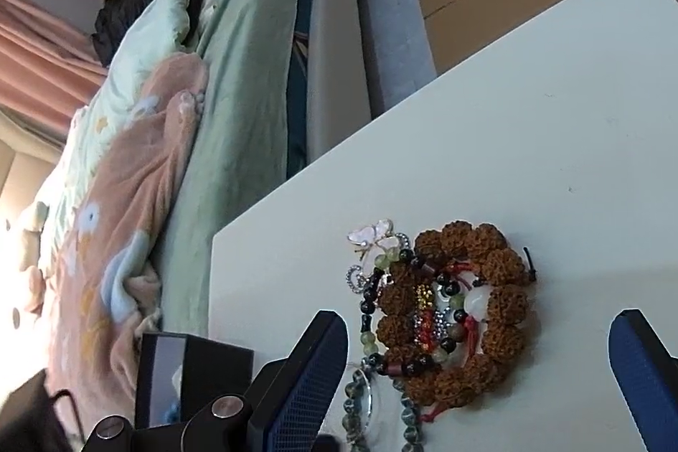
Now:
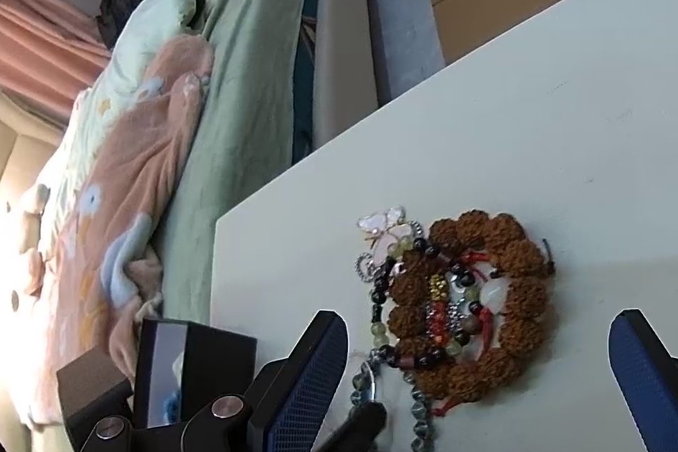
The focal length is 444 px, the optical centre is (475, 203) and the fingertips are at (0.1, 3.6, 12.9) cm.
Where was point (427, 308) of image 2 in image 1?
[414, 317]
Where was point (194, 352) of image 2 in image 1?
[193, 364]
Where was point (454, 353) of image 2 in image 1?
[440, 360]
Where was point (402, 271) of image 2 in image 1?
[389, 282]
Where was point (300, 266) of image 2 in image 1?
[294, 278]
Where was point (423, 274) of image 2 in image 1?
[410, 285]
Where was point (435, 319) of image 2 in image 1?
[423, 328]
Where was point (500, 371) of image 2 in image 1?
[483, 376]
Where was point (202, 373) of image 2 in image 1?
[201, 385]
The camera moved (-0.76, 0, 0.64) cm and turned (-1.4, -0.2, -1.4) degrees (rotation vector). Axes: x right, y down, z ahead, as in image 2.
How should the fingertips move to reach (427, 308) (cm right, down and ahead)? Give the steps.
In image 1: (414, 317)
Lens distortion: small
Without the rotation = (414, 317) rotated by (1.4, 0.2, 1.4) degrees = (413, 304)
Disparity in x = 413 - 427 = -14 px
Pixels from centre = 413 - 475 = -62 px
Depth = (focal length · move right - pixels from centre · move ahead) / disparity = (444 · (-0.76) - (-62) · 0.64) / (-14) = (-337.44 - (-39.68)) / (-14) = -297.76 / (-14) = 21.3 cm
Right of the camera = (x - centre x) · depth / focal length = (427 - 475) · 21.3 / 444 = -2.3 cm
Down from the camera = (y - centre y) · depth / focal length = (308 - 203) · 21.3 / 444 = 5.0 cm
From the fingertips = (right, down, depth) - fingertips = (-2.3, 5.0, 21.3) - (0.1, 3.6, 12.9) = (-2.4, 1.4, 8.4) cm
Would the fingertips close on that exact spot? no
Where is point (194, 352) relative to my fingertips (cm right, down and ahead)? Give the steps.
In image 1: (193, 364)
Lens distortion: too large to triangulate
Depth by eye ≈ 23.8 cm
Right of the camera ≈ -18.5 cm
Down from the camera ≈ 9.9 cm
From the fingertips = (right, down, depth) - fingertips = (-18.5, 9.9, 23.8) - (0.1, 3.6, 12.9) = (-18.6, 6.3, 10.9) cm
Would the fingertips close on that exact spot? no
